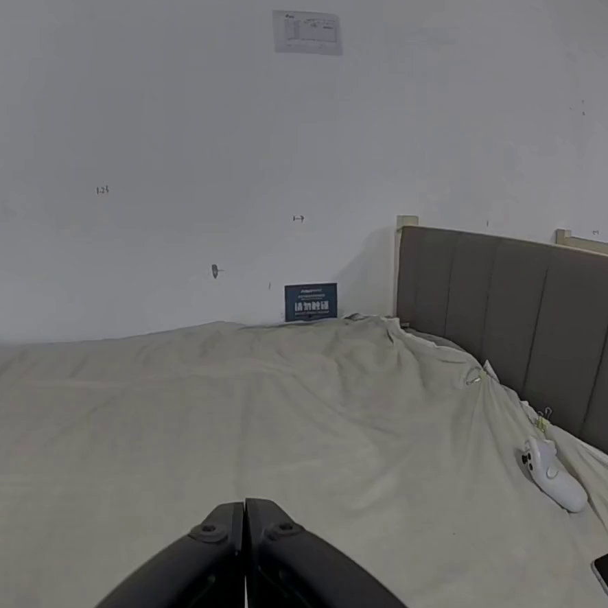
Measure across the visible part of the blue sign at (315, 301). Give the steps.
Actual size ~ 17.5 cm
Edge pixels: (285, 303), (337, 301)
Apparent size = sqrt((337 - 285)**2 + (303 - 301)**2) = 52 px
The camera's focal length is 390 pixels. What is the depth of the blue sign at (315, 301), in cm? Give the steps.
Distance from the camera = focal length * actual size / apparent size = 390 * 17.5 / 52 = 131.2 cm
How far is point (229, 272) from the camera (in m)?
1.211
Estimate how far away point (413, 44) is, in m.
1.023
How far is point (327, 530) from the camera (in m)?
0.410
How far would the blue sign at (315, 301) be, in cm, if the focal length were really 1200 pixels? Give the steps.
Distance from the camera = focal length * actual size / apparent size = 1200 * 17.5 / 52 = 403.8 cm
